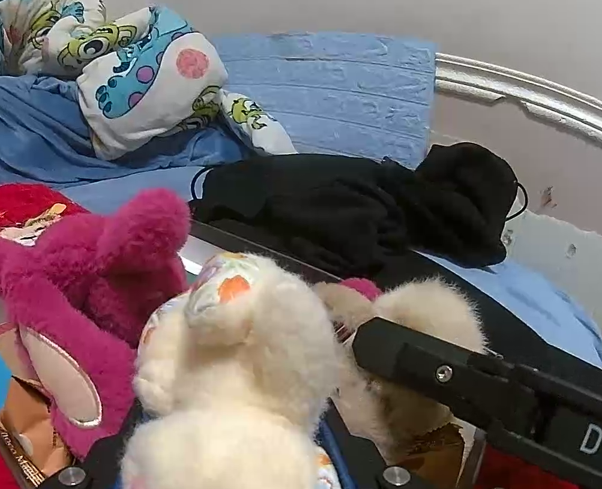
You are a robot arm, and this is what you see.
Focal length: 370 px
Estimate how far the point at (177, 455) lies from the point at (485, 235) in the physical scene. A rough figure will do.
49 centimeters
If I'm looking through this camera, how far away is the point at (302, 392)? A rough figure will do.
8 centimeters
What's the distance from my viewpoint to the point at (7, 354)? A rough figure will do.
16 centimeters
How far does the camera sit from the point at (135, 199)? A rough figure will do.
15 centimeters
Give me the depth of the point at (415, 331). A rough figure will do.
12 centimeters
